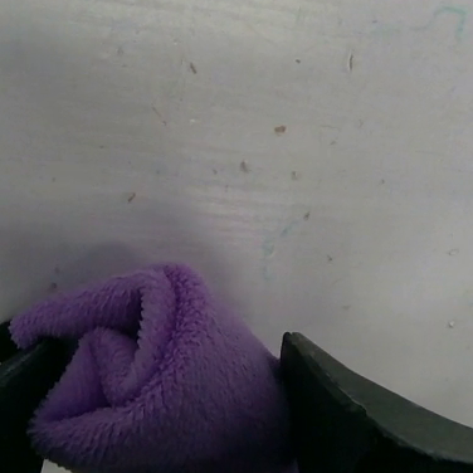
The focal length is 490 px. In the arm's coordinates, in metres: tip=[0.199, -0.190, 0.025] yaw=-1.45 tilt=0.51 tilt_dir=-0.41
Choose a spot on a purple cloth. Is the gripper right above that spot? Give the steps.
Purple cloth: pixel (167, 409)
Where the gripper would land: (172, 340)
Gap right in the picture: about -0.010 m
Gap up in the picture: about 0.008 m, ignoring height (the point only appears below the landing spot because of the viewpoint)
Picture right, in the arm's axes = (cos(yaw), sin(yaw)) = (cos(-1.45), sin(-1.45)) = (0.121, -0.993)
Picture up, in the arm's axes = (-sin(yaw), cos(yaw)) = (0.993, 0.121)
Move = gap right * picture right + gap up * picture up = -0.010 * (0.121, -0.993) + 0.008 * (0.993, 0.121) = (0.007, 0.011) m
Target = tip + move = (0.199, -0.190) + (0.007, 0.011) = (0.206, -0.179) m
Distance to move = sqrt(0.007^2 + 0.011^2) = 0.013 m
Lined up (within 0.02 m)? 0.013 < 0.02, so yes
